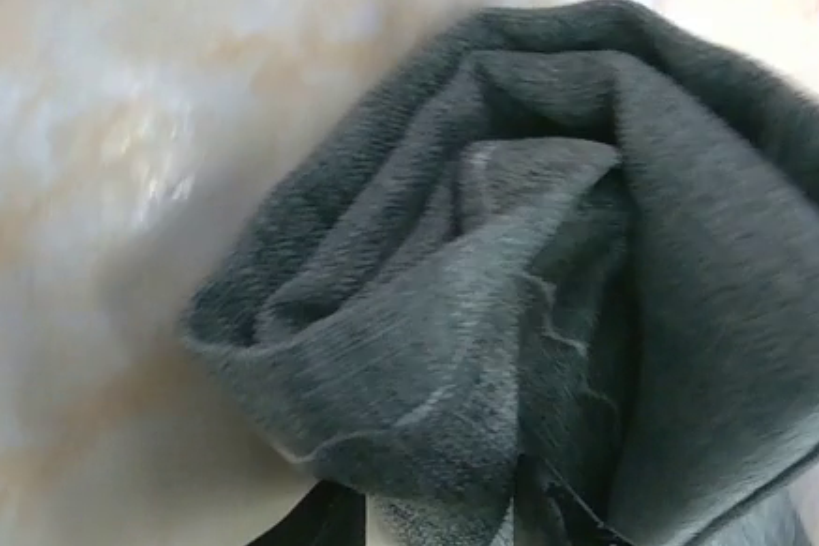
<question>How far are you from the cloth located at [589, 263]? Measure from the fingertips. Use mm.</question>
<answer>approximately 47 mm</answer>
